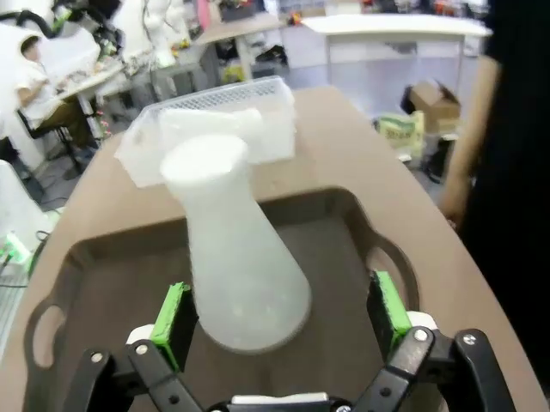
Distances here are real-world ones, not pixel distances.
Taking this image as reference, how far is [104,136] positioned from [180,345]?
2.61m

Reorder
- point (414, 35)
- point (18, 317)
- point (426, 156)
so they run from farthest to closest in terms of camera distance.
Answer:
point (426, 156), point (414, 35), point (18, 317)

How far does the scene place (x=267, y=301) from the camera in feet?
0.74

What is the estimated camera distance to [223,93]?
586 mm

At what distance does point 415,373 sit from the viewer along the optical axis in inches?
2.81

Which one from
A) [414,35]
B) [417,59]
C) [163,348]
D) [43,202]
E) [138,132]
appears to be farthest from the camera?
[417,59]

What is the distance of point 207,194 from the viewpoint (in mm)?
164

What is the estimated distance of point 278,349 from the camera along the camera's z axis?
0.25 metres

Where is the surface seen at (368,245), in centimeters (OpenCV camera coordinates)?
(9.3, 3.2, 30.7)

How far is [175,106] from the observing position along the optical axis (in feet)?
1.93

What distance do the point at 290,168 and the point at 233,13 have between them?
262.4 centimetres

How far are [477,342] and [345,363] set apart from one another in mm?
177

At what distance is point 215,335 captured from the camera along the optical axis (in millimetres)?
248

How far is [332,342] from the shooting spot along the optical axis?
250mm

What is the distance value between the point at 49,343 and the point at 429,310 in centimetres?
41.6

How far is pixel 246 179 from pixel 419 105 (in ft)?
6.38

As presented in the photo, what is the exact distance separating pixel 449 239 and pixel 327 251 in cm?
13.8

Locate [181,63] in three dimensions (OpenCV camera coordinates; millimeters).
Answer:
(-647, -1031, 1904)

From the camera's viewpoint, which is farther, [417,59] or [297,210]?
[417,59]

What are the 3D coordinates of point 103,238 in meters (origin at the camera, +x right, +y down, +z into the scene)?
(-0.226, 0.032, 0.367)

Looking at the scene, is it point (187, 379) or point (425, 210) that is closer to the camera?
point (187, 379)

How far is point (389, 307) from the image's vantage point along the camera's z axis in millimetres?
105

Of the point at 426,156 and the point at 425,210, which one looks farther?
the point at 426,156
